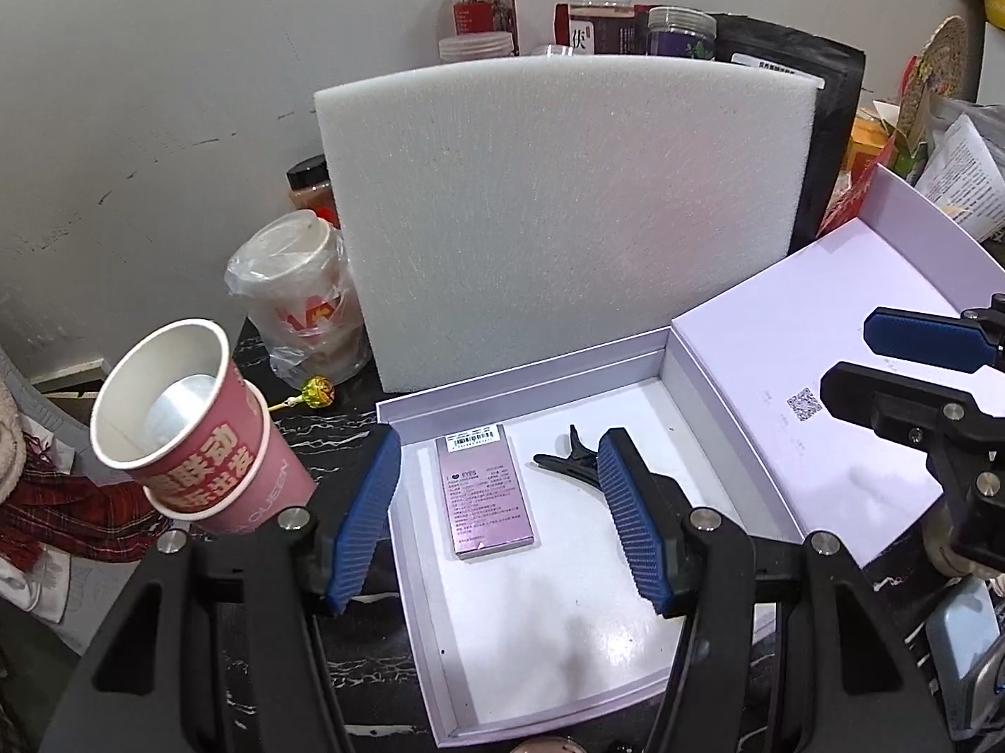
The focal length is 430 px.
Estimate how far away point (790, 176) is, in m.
0.252
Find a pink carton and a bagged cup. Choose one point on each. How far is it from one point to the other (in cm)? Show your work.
Pink carton: at (490, 495), depth ≈ 26.5 cm
Bagged cup: at (300, 297), depth ≈ 30.4 cm
Offset across the image ≈ 19.5 cm
Depth offset = 30.4 - 26.5 = 3.9 cm
Distance = √(offset across the image² + depth offset²) = √(19.5² + 3.9²) = 19.9 cm
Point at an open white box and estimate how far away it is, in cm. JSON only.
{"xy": [724, 439], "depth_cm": 25.4}
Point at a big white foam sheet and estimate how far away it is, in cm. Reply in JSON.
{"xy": [568, 227], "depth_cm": 27.6}
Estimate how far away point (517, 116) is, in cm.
23.5
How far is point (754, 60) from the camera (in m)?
0.254
